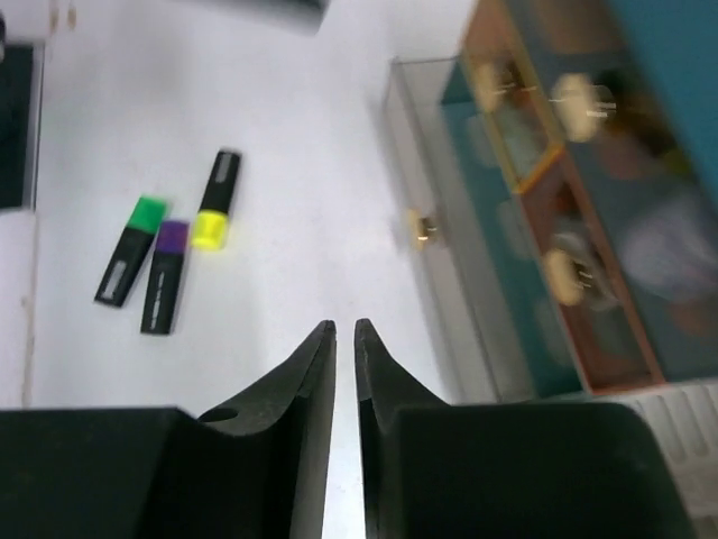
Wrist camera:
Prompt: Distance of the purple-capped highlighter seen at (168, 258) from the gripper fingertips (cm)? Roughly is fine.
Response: 30 cm.

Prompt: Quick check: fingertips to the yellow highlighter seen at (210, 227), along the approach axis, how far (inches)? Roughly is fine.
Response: 8 in more.

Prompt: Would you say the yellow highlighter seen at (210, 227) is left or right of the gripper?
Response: It's left for the yellow highlighter seen at (210, 227).

